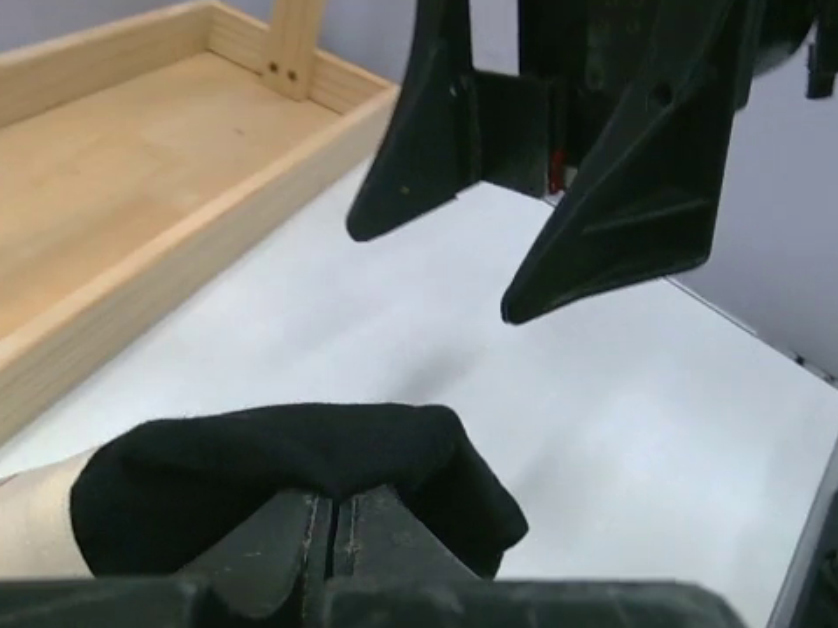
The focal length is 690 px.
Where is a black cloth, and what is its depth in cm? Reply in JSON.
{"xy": [170, 487], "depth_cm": 12.6}
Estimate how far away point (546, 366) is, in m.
0.514
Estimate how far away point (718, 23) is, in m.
0.196
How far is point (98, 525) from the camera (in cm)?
13.3
